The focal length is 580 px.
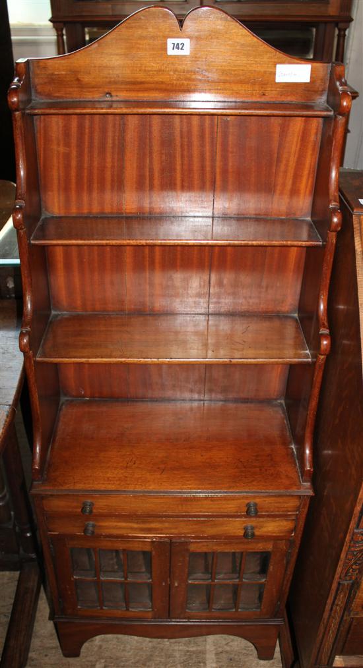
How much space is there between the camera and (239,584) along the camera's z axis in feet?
6.54

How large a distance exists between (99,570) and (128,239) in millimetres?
1144

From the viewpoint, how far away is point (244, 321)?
190cm

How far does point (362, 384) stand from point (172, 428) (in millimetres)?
728

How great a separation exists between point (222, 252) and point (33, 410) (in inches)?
29.8

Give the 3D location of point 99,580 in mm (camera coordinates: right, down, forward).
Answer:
(-279, 842, 1990)

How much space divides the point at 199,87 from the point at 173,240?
424mm

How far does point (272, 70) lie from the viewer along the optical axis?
1.55m

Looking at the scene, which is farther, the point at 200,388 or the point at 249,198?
the point at 200,388

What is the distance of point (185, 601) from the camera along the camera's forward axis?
2.05 m

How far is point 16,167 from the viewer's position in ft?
4.93

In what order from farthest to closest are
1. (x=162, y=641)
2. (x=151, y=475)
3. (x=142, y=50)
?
(x=162, y=641) > (x=151, y=475) > (x=142, y=50)

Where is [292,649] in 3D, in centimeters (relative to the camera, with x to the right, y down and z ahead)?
(41, 117, 216)

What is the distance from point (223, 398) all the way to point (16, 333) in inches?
30.5

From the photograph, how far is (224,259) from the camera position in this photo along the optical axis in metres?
1.85

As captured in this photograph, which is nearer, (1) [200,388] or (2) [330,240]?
(2) [330,240]

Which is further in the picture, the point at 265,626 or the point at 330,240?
the point at 265,626

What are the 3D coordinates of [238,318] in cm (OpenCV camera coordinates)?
(19, -5, 192)

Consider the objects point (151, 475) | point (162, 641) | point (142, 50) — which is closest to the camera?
point (142, 50)

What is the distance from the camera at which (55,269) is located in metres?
1.86

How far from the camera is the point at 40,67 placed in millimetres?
1545

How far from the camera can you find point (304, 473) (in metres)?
1.82

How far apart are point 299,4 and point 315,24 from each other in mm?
161
